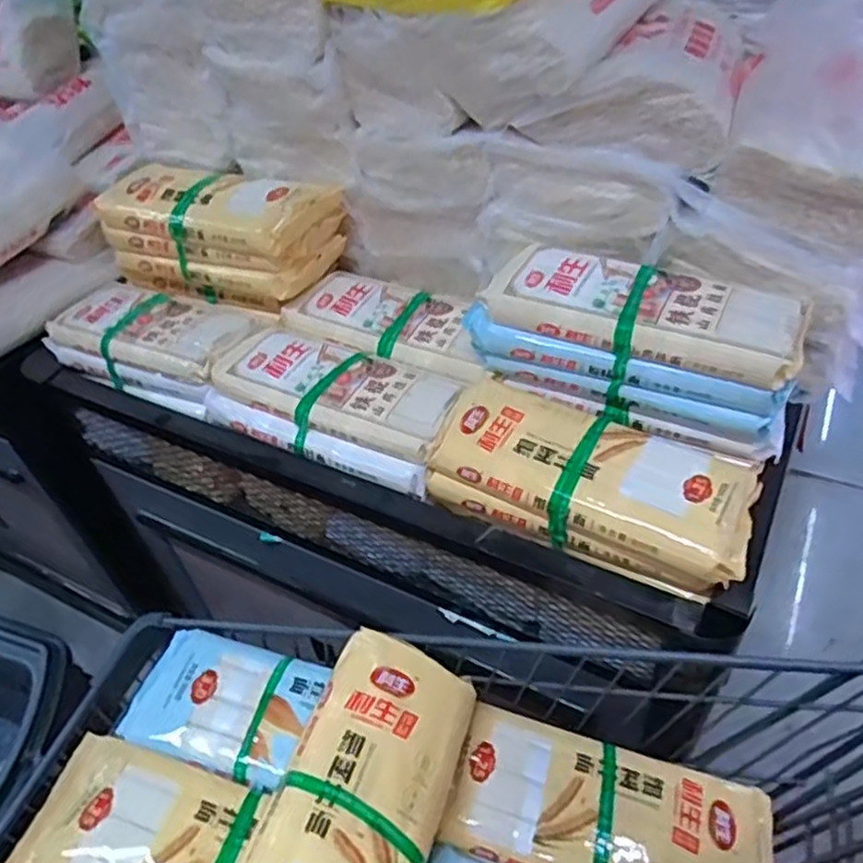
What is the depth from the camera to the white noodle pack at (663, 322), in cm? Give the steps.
Opposite edges: (492, 276), (803, 351)
Real span parallel to the image plane: about 27.6 cm
Span in pixels = sqrt((803 - 492)^2 + (351 - 276)^2) = 320 px
Focal length: about 720 px
Depth = focal length * real span / span in pixels = 720 * 27.6 / 320 = 62.1 cm
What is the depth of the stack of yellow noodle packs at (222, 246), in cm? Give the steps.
Opposite edges: (95, 207), (347, 241)
Real span parallel to the image plane: about 29.2 cm
Span in pixels = sqrt((347 - 95)^2 + (241 - 207)^2) = 254 px
Depth = focal length * real span / span in pixels = 720 * 29.2 / 254 = 82.8 cm
